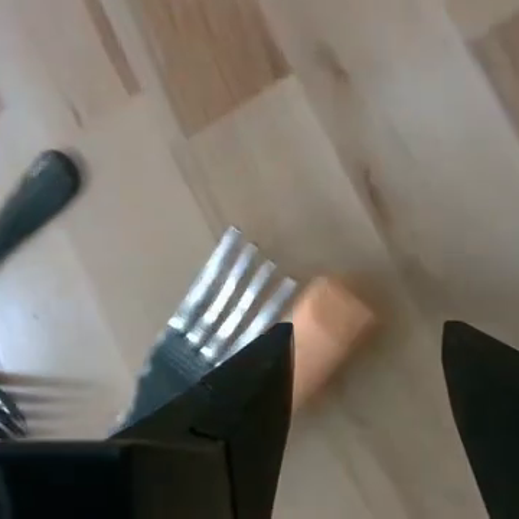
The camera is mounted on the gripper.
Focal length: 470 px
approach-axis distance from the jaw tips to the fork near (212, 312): 0.03 m
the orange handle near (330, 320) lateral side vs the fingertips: left
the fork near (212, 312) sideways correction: 0.05 m to the left
